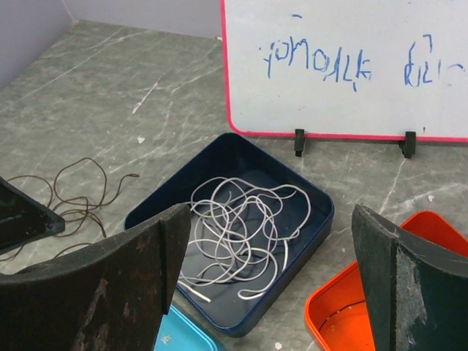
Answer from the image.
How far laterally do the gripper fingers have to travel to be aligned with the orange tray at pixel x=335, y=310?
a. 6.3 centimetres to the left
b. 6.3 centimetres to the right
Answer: b.
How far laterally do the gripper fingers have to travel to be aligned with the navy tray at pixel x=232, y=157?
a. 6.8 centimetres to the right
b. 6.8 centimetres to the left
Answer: b.
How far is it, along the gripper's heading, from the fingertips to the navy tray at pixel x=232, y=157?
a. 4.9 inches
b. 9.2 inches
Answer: b.
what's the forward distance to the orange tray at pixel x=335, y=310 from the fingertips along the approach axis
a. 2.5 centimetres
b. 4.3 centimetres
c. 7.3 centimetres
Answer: a.
